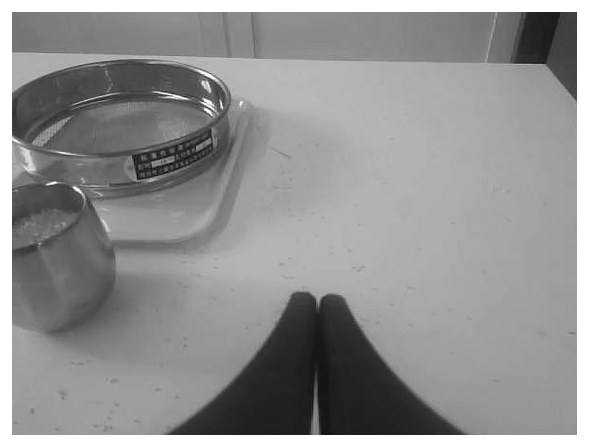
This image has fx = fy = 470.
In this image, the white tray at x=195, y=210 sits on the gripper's left.
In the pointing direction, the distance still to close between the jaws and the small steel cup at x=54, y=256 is 0.15 m.
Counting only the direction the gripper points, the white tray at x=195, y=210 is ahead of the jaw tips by 0.29 m.
